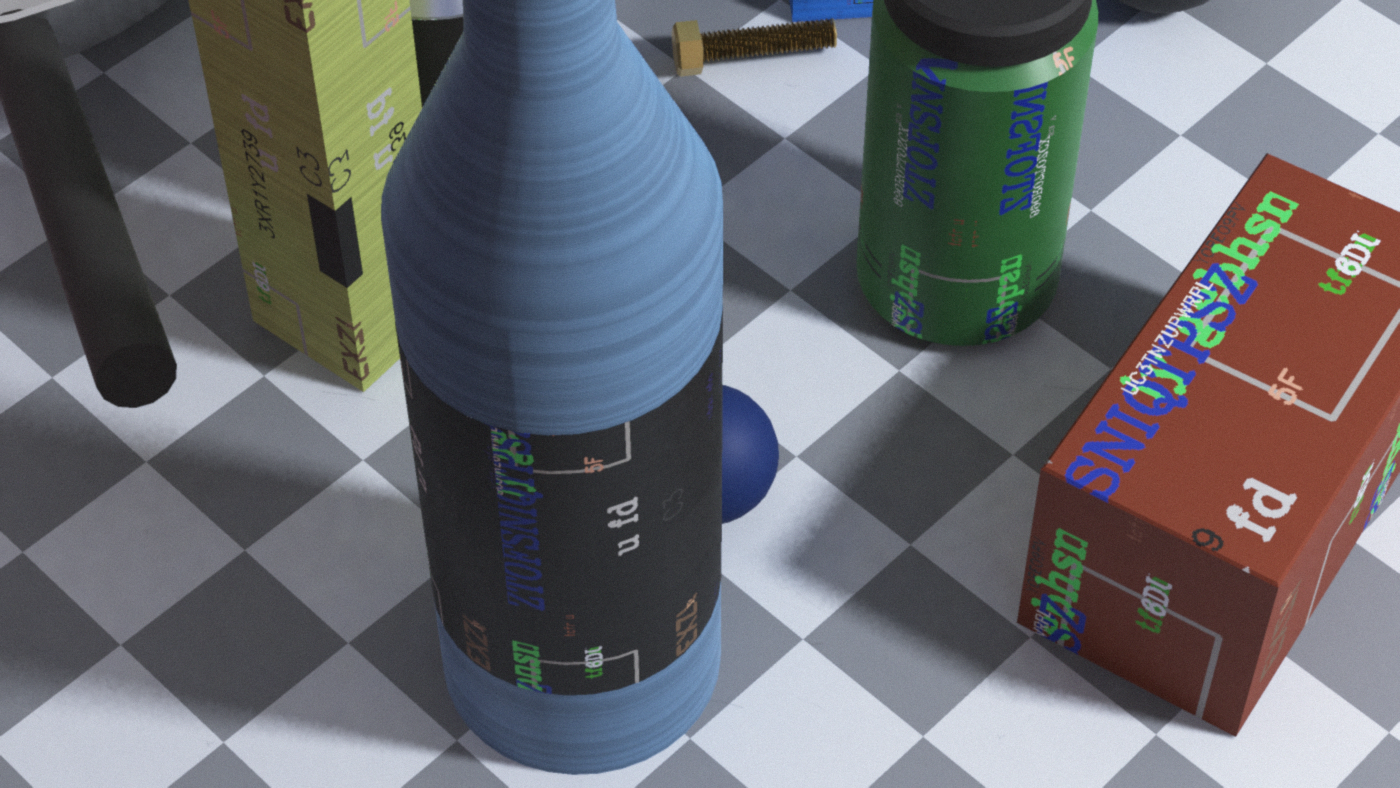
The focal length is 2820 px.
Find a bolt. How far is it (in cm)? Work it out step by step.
Position in the image: (746, 42)
Endpoints: (673, 49), (836, 31)
Span in pixels = √((836 − 673)² + (49 − 31)²) = 164 px
Actual span ≈ 5.3 cm
Distance = focal length × actual span ÷ span in pixels = 2820 × 5.3 ÷ 164 = 91.1 cm
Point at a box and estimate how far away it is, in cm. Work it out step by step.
Position in the image: (1229, 452)
Endpoints: (1100, 665), (1384, 205)
Span in pixels = √((1384 − 1100)² + (665 − 205)²) = 541 px
Actual span ≈ 14.9 cm
Distance = focal length × actual span ÷ span in pixels = 2820 × 14.9 ÷ 541 = 77.7 cm
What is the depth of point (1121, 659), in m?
0.76
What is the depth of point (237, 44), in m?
0.74
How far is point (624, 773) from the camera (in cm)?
75.0
